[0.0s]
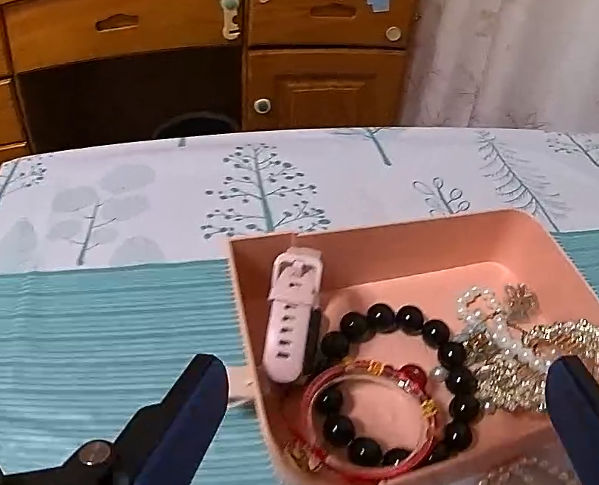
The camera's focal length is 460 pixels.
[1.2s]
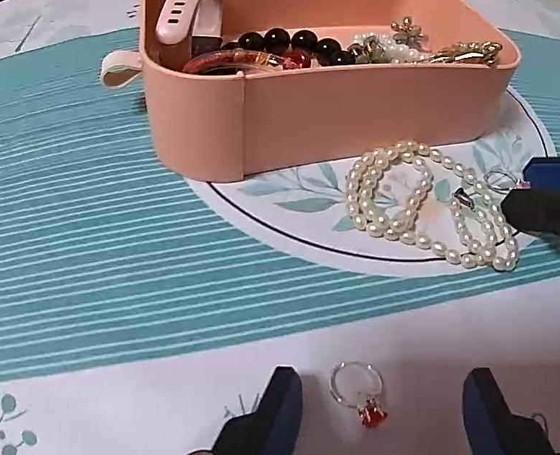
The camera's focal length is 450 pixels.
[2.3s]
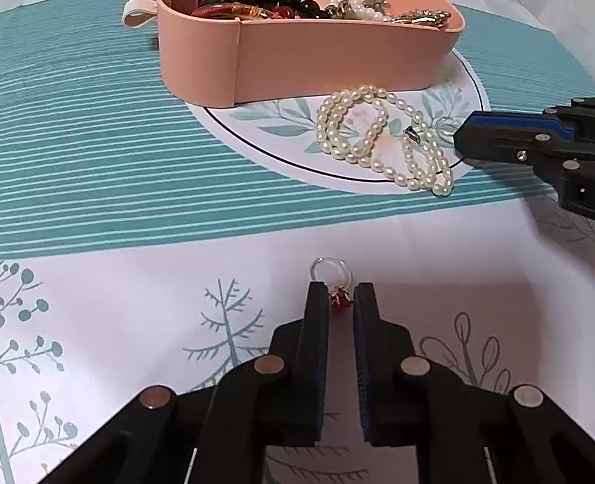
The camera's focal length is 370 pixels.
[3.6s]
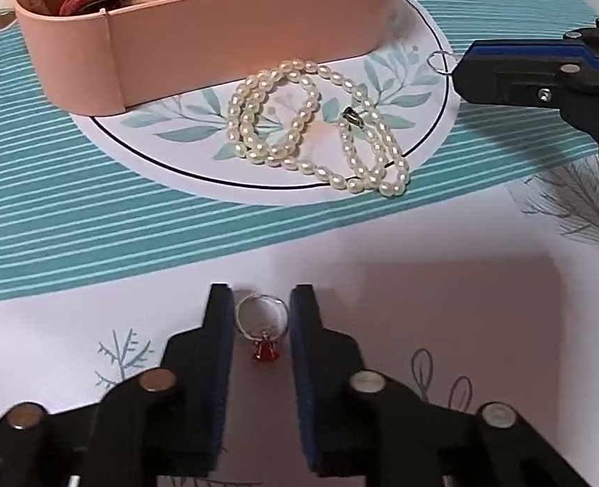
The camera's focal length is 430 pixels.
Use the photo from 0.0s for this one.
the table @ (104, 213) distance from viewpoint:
306 millimeters.
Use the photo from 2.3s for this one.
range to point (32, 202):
131 millimeters.
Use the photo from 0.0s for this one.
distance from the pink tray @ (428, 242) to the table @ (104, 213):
223 millimeters.
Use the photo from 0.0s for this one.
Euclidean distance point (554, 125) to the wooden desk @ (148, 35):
730 millimeters.
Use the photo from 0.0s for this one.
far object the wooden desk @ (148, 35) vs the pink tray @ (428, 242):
The wooden desk.
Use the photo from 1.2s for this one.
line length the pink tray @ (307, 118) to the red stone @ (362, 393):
103 millimeters.
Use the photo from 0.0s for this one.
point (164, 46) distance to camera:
792 millimeters.
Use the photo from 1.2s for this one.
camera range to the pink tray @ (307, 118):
170 millimeters.
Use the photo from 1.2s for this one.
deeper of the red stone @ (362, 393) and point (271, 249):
Point (271, 249).
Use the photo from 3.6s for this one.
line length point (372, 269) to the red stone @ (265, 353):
47 millimeters.
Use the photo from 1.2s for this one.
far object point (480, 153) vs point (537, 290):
Point (480, 153).
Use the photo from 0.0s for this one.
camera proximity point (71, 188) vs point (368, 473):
Point (368, 473).
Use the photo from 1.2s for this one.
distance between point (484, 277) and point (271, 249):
81 millimeters.
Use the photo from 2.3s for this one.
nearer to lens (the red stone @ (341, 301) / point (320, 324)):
Point (320, 324).
